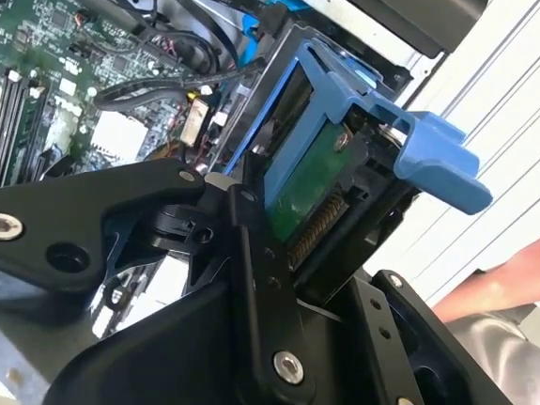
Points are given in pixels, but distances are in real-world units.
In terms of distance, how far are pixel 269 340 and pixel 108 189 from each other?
1.99 inches

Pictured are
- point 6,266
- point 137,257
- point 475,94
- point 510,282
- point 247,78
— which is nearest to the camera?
point 6,266

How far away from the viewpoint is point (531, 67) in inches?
13.31

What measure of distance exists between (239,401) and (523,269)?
622mm

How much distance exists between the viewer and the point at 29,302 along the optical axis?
0.062 m

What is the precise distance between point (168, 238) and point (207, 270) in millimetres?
14

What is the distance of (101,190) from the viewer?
8.5cm

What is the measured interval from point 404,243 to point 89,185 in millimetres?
415

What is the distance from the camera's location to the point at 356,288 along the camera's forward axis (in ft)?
0.338

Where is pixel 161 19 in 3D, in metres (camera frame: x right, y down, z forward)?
(-0.093, -0.157, 0.314)

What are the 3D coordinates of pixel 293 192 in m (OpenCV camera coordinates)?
(0.007, -0.003, 0.117)

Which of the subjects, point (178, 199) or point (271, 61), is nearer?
point (178, 199)

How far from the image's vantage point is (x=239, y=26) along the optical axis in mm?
247

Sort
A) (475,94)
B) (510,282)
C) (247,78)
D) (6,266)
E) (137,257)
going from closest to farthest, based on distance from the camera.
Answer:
(6,266) < (137,257) < (247,78) < (475,94) < (510,282)

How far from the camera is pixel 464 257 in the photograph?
0.454 m

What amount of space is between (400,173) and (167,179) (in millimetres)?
60

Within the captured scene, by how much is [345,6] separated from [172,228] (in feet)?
0.457

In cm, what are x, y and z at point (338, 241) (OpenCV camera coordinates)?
(1.8, 1.0, 9.9)

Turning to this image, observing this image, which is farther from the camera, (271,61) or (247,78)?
(247,78)

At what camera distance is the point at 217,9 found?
0.787ft

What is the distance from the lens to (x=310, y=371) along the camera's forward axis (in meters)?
0.069

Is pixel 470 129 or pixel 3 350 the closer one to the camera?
pixel 3 350

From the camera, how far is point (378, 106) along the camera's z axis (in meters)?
0.101
